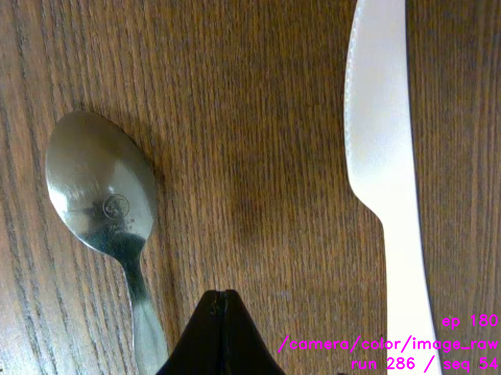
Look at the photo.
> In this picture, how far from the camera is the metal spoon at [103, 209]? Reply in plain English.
That's 0.094 m.
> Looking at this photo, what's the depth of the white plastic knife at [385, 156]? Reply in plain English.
0.116 m, roughly.
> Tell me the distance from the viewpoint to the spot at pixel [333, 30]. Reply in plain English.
Its depth is about 0.106 m.
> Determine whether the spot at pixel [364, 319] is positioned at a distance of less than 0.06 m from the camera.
no
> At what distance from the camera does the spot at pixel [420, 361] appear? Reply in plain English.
I'd estimate 0.135 m.
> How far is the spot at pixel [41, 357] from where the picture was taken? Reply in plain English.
Around 0.107 m.
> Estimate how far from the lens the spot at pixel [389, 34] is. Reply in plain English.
It's roughly 0.109 m from the lens.
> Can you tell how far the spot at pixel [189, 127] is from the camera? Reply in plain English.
Estimated at 0.102 m.
